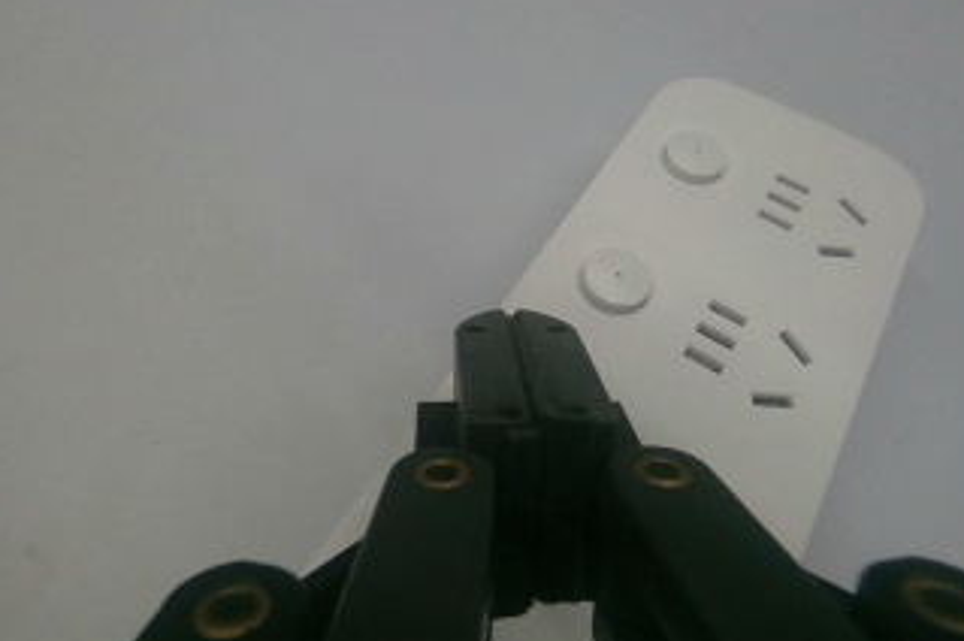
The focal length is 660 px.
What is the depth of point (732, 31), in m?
0.23
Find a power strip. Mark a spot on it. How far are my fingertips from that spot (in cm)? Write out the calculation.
Where the fingertips would meet: pixel (489, 361), depth ≈ 11.2 cm
Power strip: pixel (769, 279), depth ≈ 13.9 cm
Ahead = object depth - fingertip depth = 13.9 - 11.2 = 2.7 cm
Right of the fingertips ≈ 6.2 cm
Down from the fingertips ≈ -1.6 cm
Total distance = √(ahead² + right² + down²) = √(2.7² + 6.2² + (-1.6)²) = 6.9 cm
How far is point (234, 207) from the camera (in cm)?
17.8
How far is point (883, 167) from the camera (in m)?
0.16
